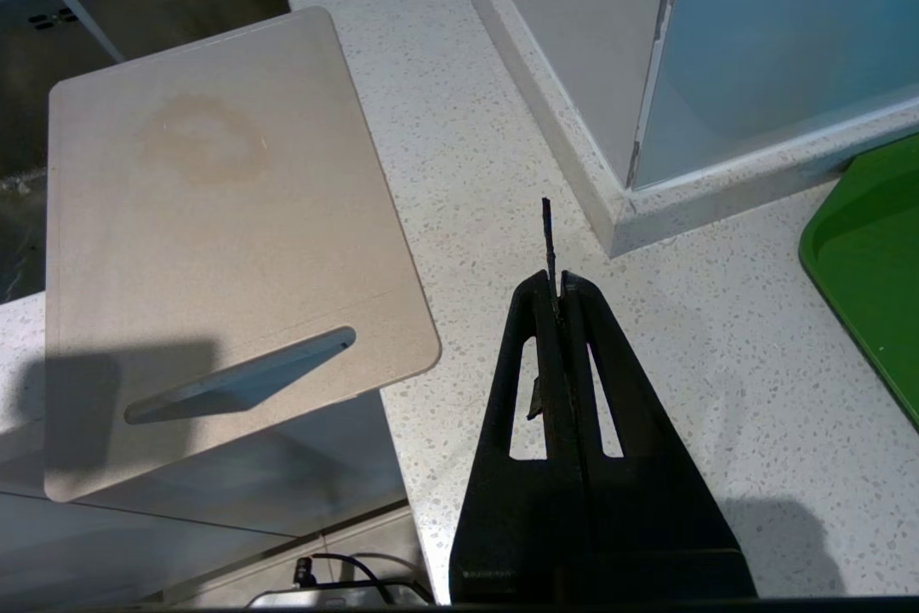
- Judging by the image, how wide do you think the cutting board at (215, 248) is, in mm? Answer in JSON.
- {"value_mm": 247}
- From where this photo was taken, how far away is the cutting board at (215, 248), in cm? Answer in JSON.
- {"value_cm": 39}
